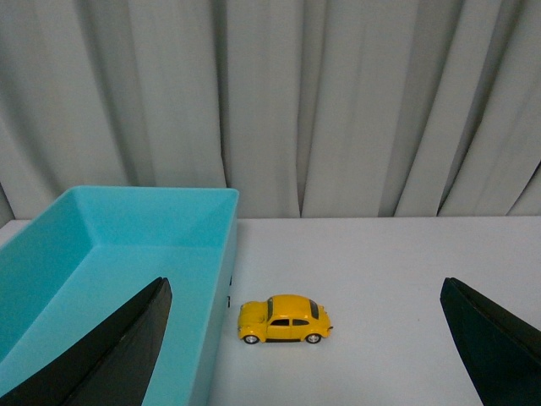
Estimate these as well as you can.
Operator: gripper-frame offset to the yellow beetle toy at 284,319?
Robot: 0.006 meters to the right, 0.210 meters down, 0.171 meters forward
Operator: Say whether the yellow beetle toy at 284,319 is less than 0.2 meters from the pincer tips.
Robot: no
